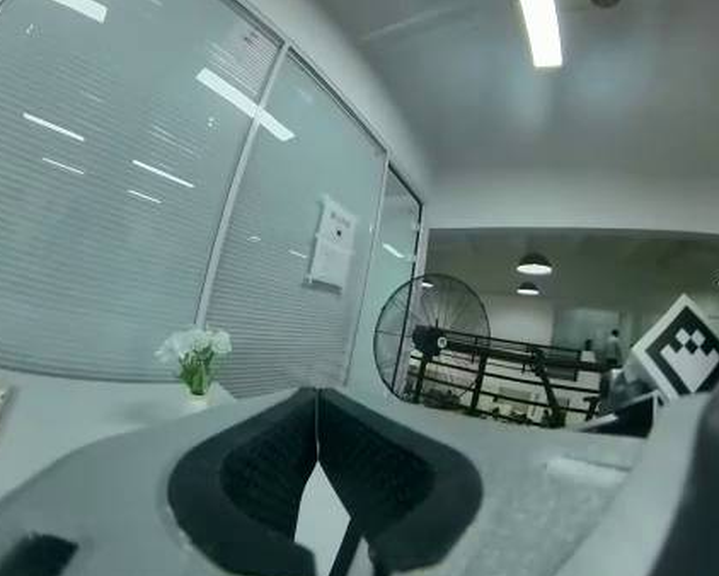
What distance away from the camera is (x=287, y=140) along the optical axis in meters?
1.065

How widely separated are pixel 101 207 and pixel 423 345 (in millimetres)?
1644

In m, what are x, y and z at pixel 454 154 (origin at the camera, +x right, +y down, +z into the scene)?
(1.153, -1.541, 2.768)

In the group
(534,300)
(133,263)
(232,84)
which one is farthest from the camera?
(534,300)

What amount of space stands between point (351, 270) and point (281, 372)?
0.754 m

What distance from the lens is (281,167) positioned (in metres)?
1.066

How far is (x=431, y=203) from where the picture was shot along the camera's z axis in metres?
2.824

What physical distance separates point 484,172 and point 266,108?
8.116 ft

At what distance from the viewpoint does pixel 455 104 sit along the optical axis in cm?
214.2

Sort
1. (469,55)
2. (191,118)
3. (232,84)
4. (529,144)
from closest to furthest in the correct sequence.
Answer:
1. (191,118)
2. (232,84)
3. (469,55)
4. (529,144)

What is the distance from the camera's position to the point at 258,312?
3.479 ft

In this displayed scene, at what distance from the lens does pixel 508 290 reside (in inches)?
264.51

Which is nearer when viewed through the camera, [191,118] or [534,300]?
[191,118]

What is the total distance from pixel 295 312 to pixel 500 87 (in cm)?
256.8

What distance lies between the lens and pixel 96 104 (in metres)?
0.402

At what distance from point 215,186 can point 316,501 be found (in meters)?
1.003

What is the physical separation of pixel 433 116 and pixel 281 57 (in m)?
1.932

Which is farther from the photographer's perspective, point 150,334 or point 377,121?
point 377,121

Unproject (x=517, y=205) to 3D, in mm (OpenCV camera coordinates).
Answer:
(1598, -790, 2361)

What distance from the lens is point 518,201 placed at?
2357 mm

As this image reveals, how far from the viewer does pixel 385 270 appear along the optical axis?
2.131 metres

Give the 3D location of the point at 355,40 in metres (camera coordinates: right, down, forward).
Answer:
(0.041, -1.783, 1.394)

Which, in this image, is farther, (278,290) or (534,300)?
(534,300)
